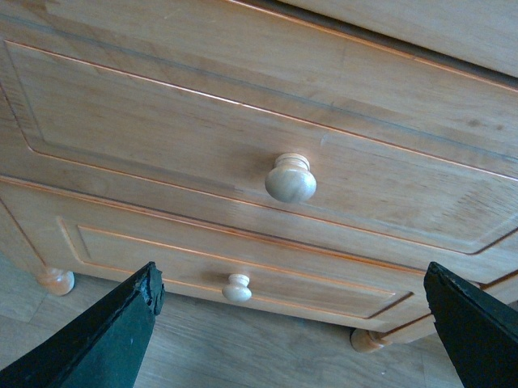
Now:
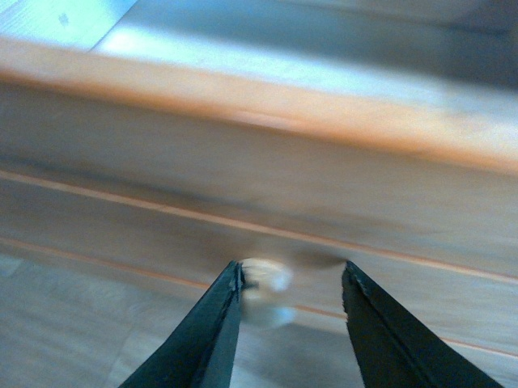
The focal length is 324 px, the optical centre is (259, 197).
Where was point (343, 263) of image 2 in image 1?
on the gripper
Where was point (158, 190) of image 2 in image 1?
moved
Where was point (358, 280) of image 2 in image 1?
on the gripper
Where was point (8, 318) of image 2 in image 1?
out of view
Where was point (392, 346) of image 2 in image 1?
on the gripper
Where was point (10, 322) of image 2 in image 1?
out of view
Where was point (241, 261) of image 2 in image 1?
moved
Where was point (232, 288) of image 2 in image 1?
on the gripper
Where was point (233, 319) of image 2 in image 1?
on the gripper
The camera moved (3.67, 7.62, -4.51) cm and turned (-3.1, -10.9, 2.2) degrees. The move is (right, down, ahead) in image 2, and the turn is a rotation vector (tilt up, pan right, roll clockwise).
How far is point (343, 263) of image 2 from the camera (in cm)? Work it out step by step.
In image 1: it moves with the camera, so can't triangulate
Depth: about 9.4 cm
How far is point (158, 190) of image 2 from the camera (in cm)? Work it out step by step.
In image 1: it moved, so can't triangulate
Depth: about 8.2 cm
